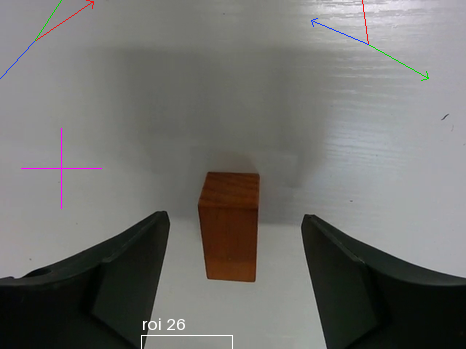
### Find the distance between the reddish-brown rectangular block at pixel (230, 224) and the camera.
~143 mm

